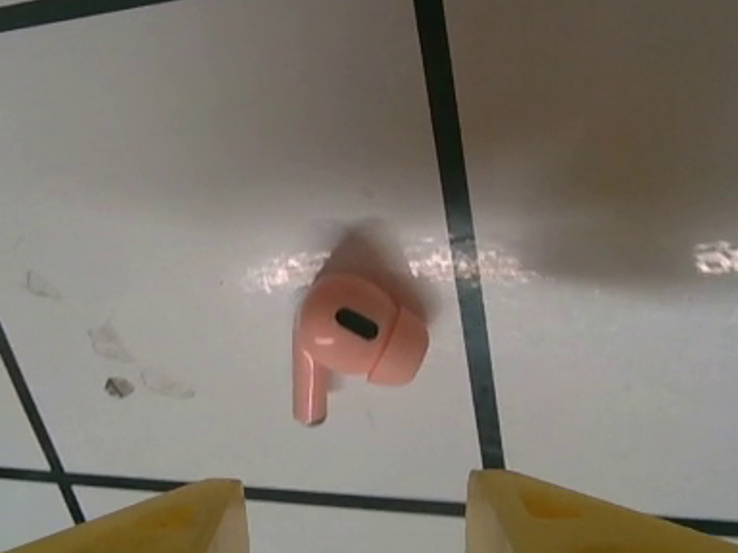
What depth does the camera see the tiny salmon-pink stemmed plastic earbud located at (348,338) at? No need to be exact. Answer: 5 inches
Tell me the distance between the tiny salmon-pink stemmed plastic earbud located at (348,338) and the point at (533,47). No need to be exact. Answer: 2 inches
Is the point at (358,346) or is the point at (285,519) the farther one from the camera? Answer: the point at (285,519)
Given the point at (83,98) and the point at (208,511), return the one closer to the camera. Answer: the point at (208,511)
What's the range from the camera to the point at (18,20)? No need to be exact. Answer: 5 inches
